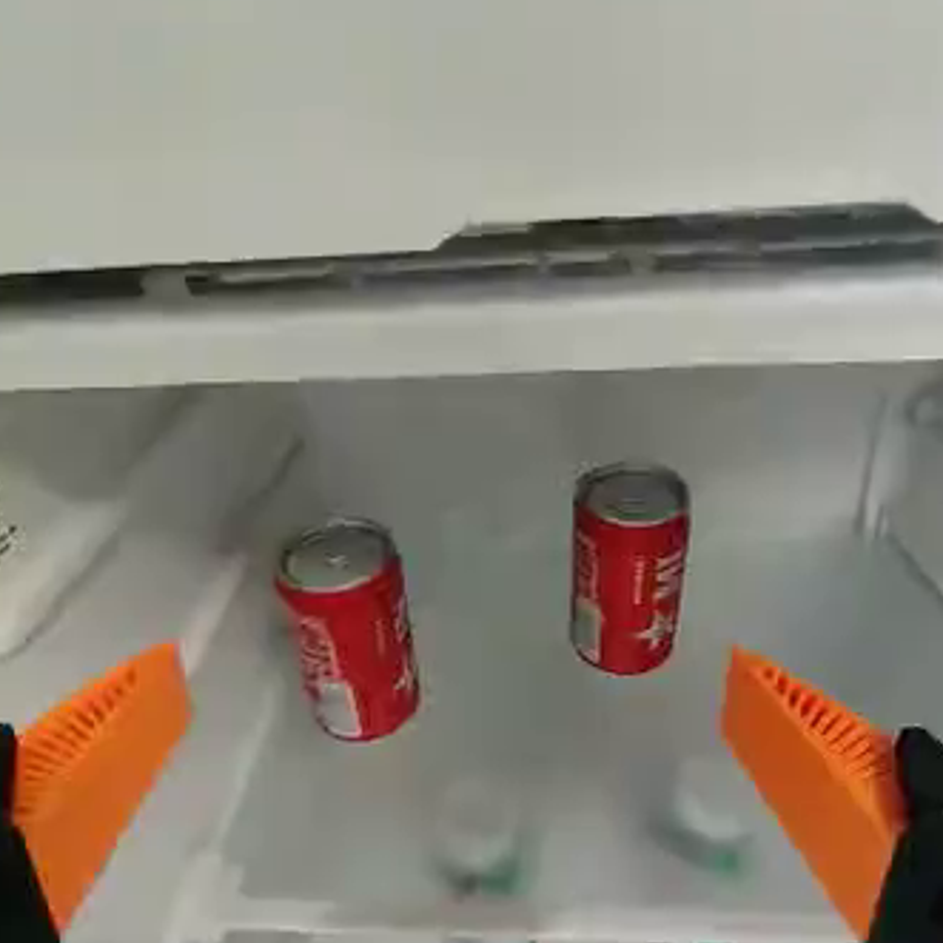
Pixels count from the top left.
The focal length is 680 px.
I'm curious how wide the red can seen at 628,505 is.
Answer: 5.3 cm.
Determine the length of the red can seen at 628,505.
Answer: 10.8 cm.
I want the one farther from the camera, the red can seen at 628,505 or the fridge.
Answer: The red can.
